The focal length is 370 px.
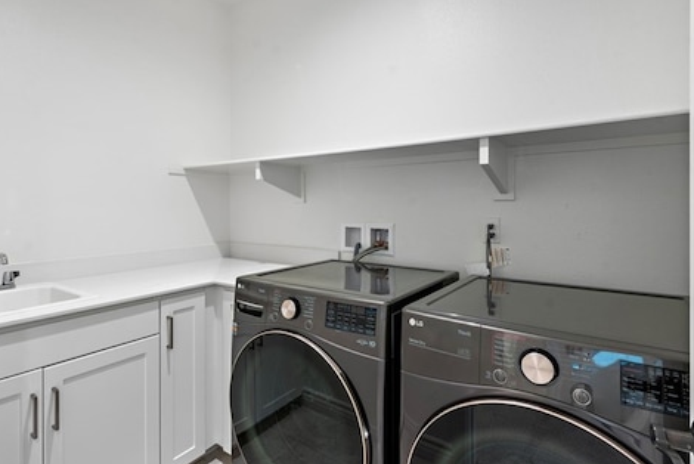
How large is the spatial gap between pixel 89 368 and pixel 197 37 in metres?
1.97

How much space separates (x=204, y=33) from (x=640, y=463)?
2739 mm

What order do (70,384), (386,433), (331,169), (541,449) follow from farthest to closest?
1. (331,169)
2. (70,384)
3. (386,433)
4. (541,449)

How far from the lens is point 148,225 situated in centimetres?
209

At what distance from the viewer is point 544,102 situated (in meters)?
1.47

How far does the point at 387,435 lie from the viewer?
3.61ft

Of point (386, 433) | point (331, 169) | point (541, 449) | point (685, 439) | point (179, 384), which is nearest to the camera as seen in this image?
point (685, 439)

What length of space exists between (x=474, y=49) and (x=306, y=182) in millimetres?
1078

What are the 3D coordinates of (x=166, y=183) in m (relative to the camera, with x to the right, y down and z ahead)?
(-1.09, -0.29, 2.17)

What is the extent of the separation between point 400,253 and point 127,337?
1.23 m

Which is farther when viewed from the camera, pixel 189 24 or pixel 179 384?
pixel 189 24

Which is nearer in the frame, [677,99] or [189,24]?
[677,99]

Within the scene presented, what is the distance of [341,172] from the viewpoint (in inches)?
79.4

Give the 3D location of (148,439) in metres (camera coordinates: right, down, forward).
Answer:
(-0.82, 0.84, 1.55)

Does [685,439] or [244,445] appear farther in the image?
[244,445]

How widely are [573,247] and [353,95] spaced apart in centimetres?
123

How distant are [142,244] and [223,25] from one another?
1551mm

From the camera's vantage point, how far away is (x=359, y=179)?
196 cm

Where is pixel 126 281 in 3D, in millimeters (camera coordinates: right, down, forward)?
(-1052, 230, 1737)

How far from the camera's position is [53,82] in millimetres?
1663

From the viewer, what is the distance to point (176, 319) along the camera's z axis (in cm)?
162

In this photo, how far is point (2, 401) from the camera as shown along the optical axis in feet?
3.73

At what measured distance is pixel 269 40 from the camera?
89.3 inches
